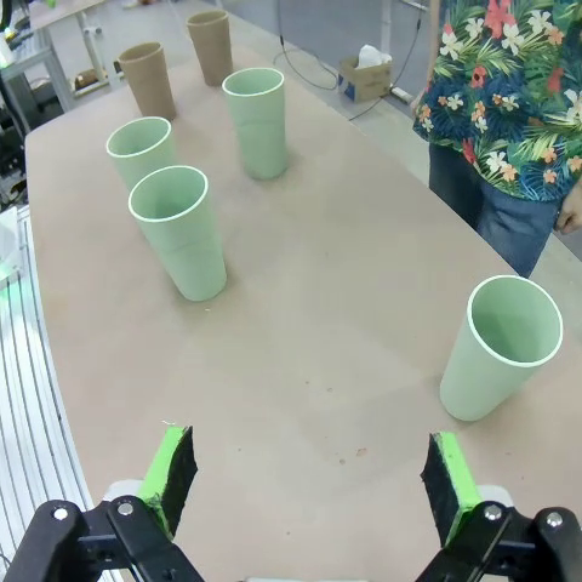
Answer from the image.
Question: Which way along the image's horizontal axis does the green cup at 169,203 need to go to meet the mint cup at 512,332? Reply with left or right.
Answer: right

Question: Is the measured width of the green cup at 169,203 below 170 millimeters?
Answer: yes

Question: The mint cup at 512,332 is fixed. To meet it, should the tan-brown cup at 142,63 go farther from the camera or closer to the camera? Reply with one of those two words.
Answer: closer

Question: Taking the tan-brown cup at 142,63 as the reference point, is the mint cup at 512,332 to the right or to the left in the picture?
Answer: right

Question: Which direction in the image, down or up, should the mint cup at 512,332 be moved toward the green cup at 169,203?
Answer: up

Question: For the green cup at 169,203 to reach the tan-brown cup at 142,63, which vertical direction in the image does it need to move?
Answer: up

